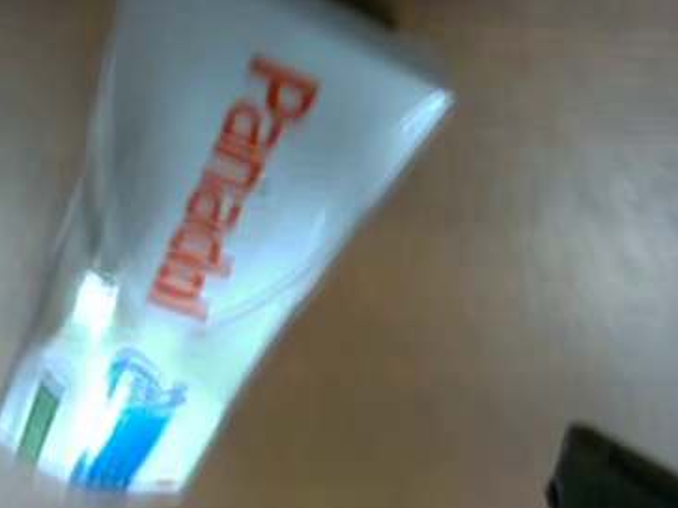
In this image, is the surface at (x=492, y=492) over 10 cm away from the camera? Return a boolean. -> true
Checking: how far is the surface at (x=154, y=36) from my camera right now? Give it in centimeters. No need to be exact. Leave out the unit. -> 8
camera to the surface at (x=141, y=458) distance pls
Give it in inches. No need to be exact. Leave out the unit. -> 5
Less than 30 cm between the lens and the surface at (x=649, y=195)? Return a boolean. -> true
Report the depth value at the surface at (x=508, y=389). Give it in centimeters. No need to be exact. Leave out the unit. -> 18
